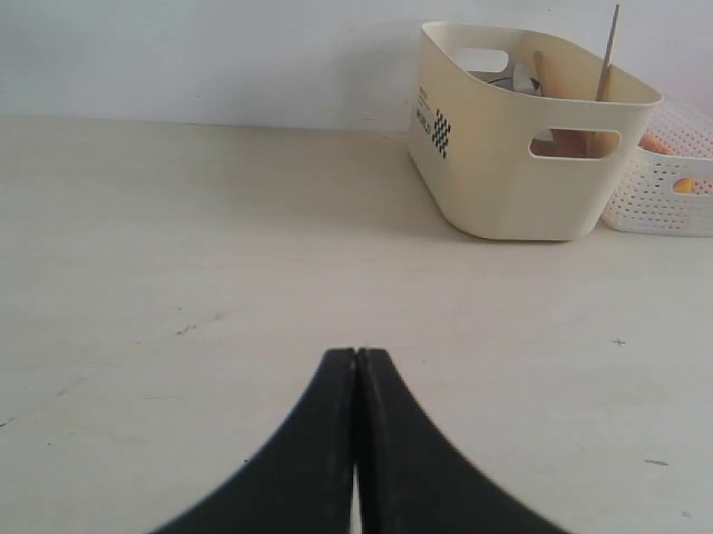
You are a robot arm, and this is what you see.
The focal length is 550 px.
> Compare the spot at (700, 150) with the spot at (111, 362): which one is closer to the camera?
spot at (111, 362)
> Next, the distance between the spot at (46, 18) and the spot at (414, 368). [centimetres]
50.6
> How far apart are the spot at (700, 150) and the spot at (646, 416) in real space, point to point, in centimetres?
38.1
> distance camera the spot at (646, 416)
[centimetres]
35.3
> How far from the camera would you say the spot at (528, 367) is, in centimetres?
37.6
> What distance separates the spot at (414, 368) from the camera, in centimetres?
36.3
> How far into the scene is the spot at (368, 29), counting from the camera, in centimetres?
61.6
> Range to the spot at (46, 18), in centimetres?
55.7
